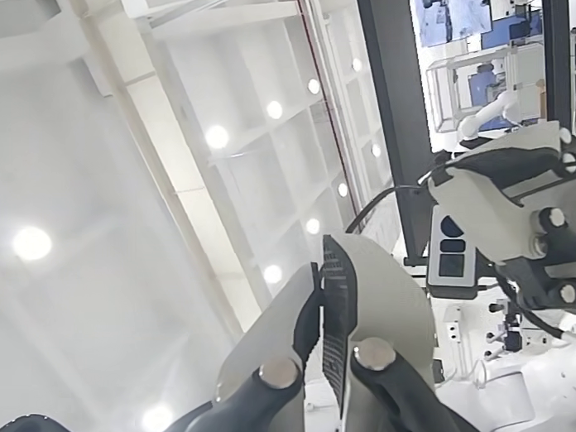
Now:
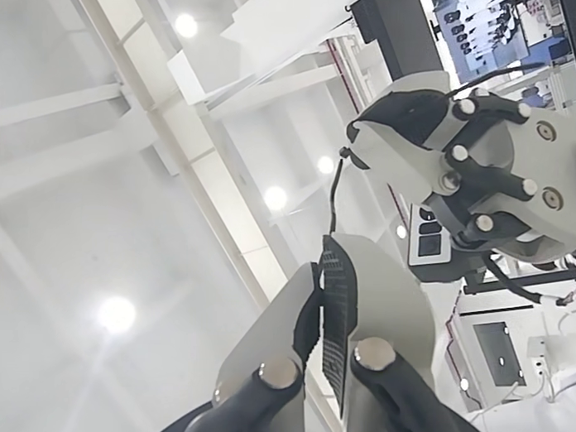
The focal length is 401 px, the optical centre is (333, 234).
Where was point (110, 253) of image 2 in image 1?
[25, 175]
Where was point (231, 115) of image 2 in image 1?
[176, 38]
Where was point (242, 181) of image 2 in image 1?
[183, 114]
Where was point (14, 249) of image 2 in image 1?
out of view
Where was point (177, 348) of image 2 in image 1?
[97, 283]
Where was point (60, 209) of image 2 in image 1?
out of view
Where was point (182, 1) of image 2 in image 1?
out of view
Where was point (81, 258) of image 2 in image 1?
out of view
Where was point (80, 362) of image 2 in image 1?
out of view
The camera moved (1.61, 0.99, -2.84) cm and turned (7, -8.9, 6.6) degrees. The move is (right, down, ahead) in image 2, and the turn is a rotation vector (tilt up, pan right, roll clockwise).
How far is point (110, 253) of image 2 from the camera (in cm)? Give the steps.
In image 1: (25, 175)
Lens distortion: too large to triangulate
Depth ≈ 280.9 cm
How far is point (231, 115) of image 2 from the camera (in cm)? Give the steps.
In image 1: (176, 38)
Lens distortion: small
With the camera's turn undone = (176, 38) rotated by (-7, 8.9, -6.6) degrees = (233, 117)
Disparity in x = 233 - 231 = 2 px, too small to triangulate
Depth ≈ 354.4 cm
